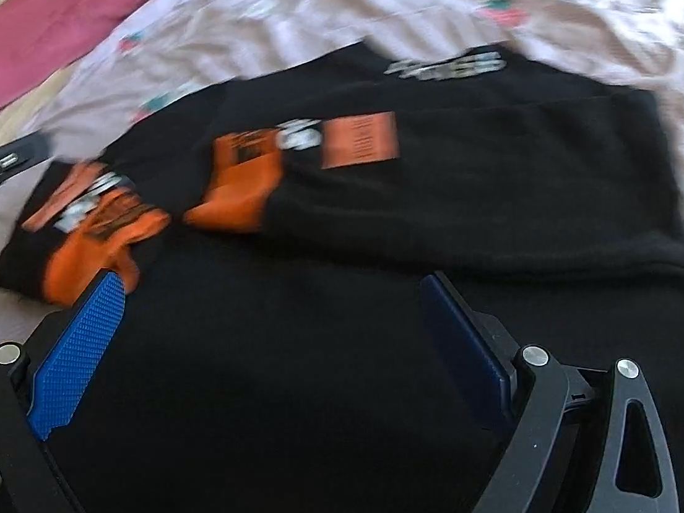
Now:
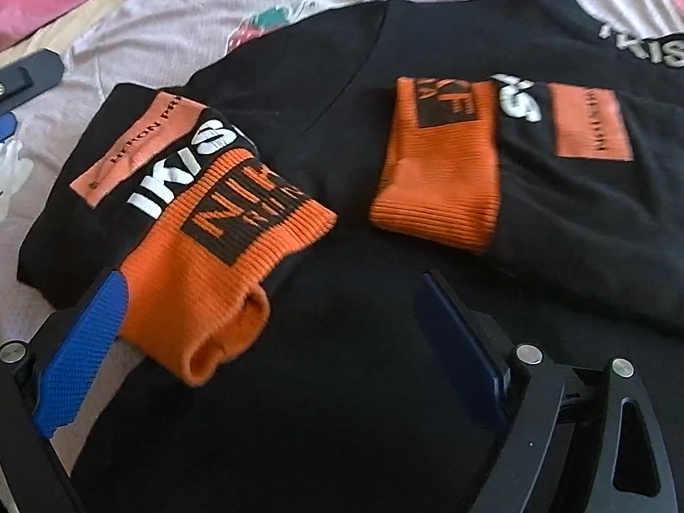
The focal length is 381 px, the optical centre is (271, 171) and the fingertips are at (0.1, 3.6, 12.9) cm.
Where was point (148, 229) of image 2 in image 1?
[64, 240]
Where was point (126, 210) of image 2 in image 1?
[54, 229]
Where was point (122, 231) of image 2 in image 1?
[52, 242]
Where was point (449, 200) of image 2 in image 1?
[236, 206]
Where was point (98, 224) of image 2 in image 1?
[38, 242]
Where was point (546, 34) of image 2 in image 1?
[342, 82]
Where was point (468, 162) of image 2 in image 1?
[253, 182]
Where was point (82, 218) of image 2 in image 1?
[29, 241]
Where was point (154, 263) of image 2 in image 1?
[65, 258]
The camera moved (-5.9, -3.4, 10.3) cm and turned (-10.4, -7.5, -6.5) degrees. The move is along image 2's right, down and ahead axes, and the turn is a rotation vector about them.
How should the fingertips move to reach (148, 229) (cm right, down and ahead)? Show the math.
Match in image 1: (64, 240)
Lens distortion: too large to triangulate
Depth ≈ 14.0 cm
Right of the camera ≈ -4.7 cm
Down from the camera ≈ 2.3 cm
From the fingertips = (right, down, depth) − fingertips = (-4.7, 2.3, 14.0) − (0.1, 3.6, 12.9) = (-4.8, -1.3, 1.1) cm
Is that point where the fingertips would close? maybe
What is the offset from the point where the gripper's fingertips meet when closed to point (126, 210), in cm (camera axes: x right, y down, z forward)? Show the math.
Match in image 1: (54, 229)
Lens distortion: too large to triangulate
Depth ≈ 14.6 cm
Right of the camera ≈ -5.9 cm
Down from the camera ≈ 1.6 cm
From the fingertips = (right, down, depth) − fingertips = (-5.9, 1.6, 14.6) − (0.1, 3.6, 12.9) = (-6.0, -2.0, 1.7) cm
Is that point where the fingertips would close? no
